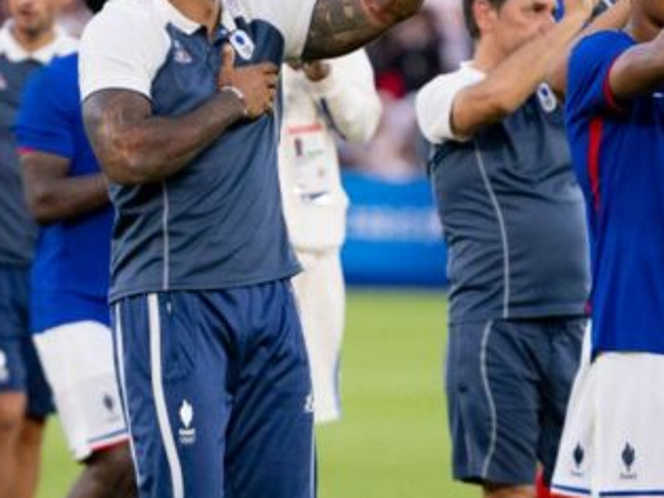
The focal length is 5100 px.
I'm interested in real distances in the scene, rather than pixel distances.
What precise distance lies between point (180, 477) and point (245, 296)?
58cm

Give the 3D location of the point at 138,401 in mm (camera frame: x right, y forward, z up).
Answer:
(-575, 15120, -453)

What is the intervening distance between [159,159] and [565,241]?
4200 millimetres

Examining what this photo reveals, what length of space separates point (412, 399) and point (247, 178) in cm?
2226

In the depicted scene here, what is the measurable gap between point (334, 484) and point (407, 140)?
1086 inches

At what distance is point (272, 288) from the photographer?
49.8 feet

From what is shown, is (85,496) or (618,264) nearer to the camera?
(618,264)

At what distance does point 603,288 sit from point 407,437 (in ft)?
59.1

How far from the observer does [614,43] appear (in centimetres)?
1552

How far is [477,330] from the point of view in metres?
18.4

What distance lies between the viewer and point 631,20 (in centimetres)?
1587

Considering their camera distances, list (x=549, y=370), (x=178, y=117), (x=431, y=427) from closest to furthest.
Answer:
(x=178, y=117), (x=549, y=370), (x=431, y=427)

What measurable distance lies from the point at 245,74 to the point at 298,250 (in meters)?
5.51

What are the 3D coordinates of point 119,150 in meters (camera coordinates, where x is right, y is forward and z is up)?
(-0.61, 14.62, 0.28)

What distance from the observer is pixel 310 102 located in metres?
20.6

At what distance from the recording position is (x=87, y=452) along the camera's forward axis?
1915cm

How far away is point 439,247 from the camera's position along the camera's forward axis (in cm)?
5433

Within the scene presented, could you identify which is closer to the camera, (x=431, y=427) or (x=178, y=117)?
(x=178, y=117)

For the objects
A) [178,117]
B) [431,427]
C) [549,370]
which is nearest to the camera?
[178,117]

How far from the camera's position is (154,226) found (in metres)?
15.1

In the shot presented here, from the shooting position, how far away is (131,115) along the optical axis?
14.7m

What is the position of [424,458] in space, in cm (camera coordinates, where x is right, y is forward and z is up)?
(58, 3175, -130)
